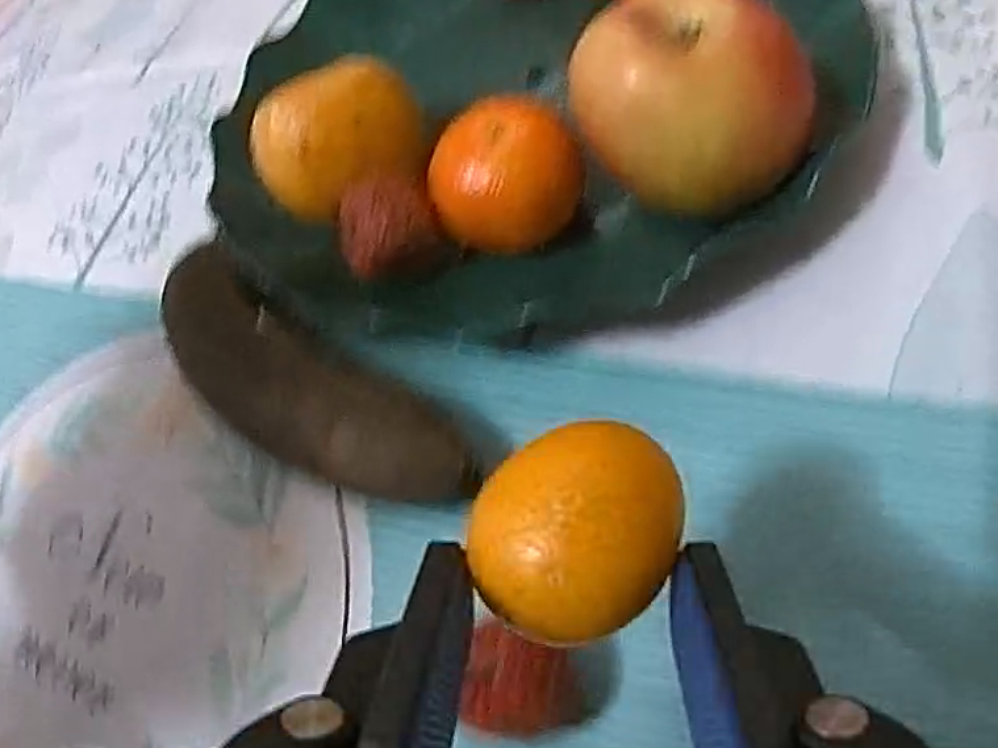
If a cover slid in from the right edge of the image, would the wrinkled red fruit at pixel <387, 218> be hidden before or after the large yellow fruit at pixel <577, 527>?
Answer: after
If the picture were rotated 270 degrees clockwise, would the large yellow fruit at pixel <577, 527> appear below or above the wrinkled red fruit at pixel <387, 218>?
Answer: above
Suppose the gripper picks items starting from the bottom of the frame and working up. Which of the round orange citrus fruit at pixel <504, 171> or the large yellow fruit at pixel <577, 527> does it pick second?
Answer: the round orange citrus fruit
